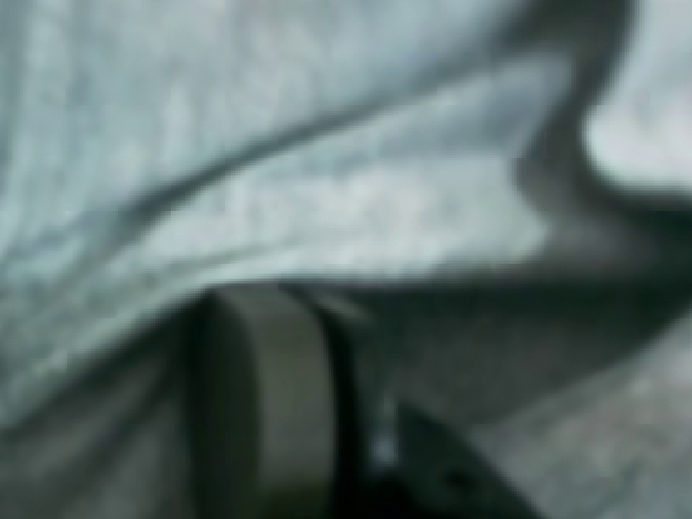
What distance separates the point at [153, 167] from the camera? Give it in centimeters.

10.5 centimeters

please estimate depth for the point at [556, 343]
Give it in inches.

4.8 inches

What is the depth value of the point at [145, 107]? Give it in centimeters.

10.4 centimeters

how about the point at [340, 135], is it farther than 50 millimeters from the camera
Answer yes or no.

yes

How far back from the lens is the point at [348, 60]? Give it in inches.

4.4 inches

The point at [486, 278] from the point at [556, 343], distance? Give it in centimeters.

1.4 centimeters

